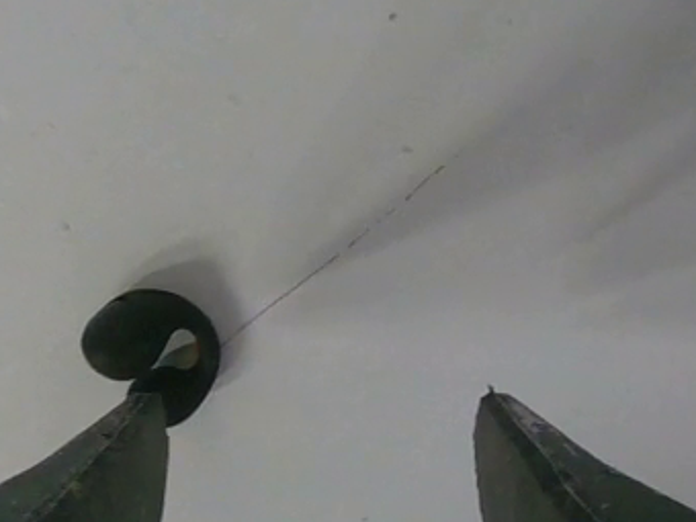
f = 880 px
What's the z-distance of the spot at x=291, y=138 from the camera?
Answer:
roughly 0.154 metres
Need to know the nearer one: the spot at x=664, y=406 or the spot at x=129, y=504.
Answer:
the spot at x=129, y=504
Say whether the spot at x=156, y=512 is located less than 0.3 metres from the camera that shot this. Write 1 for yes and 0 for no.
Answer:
1
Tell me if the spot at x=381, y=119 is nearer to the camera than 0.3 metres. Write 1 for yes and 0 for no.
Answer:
1
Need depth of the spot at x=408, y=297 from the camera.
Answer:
roughly 0.166 metres
